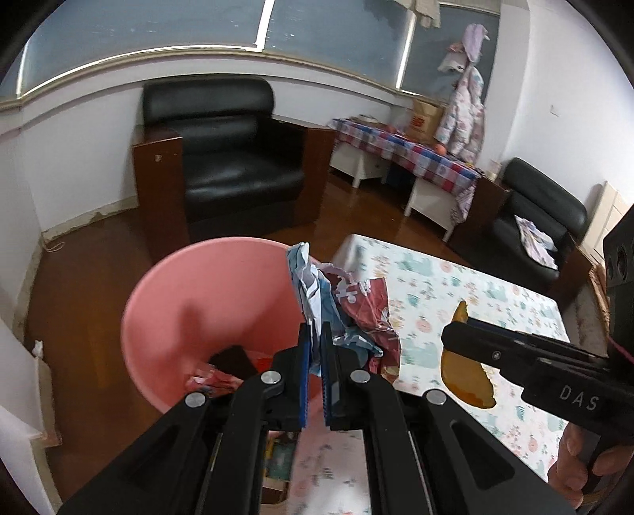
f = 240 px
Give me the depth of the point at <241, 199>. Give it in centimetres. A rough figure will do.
About 93cm
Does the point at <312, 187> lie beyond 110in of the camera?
No
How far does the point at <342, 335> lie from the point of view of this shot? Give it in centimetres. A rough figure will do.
About 12cm
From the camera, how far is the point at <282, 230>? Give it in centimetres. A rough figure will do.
About 128cm
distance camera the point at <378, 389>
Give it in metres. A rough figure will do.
About 0.07m
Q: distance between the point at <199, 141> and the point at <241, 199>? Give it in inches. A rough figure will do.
About 20in
